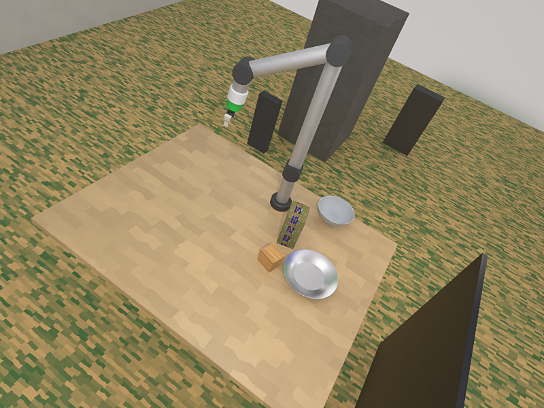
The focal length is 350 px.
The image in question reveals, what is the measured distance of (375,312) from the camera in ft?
6.886

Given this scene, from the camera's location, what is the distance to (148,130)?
2.726 m

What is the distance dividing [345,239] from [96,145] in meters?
1.917

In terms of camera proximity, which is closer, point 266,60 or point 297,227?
point 266,60

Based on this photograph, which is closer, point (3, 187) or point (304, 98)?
point (3, 187)

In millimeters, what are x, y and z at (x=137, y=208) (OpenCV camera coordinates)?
(-498, 16, 1316)

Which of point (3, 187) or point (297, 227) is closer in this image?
point (297, 227)

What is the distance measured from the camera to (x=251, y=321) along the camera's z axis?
1.121m

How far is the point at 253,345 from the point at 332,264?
0.429 metres

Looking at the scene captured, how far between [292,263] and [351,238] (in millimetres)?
322

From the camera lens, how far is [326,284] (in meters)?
1.280

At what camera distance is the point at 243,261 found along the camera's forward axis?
1.270m

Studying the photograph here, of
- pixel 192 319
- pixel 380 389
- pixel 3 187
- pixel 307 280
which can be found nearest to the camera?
pixel 192 319

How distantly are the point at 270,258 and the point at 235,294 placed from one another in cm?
17.1

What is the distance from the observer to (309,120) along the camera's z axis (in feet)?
3.905

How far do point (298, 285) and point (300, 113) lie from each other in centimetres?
192.6

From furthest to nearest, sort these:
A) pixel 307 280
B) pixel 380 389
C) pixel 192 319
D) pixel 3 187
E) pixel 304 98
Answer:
pixel 304 98 → pixel 3 187 → pixel 380 389 → pixel 307 280 → pixel 192 319

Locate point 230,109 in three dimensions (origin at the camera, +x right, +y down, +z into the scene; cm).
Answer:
(-14.7, -33.3, 124.4)

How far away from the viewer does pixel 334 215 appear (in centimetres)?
154.6

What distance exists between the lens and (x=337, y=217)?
1.539 meters

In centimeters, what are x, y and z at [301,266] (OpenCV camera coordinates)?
(11.0, 23.0, 131.4)

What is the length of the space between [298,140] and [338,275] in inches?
20.51

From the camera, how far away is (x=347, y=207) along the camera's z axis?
1543 millimetres
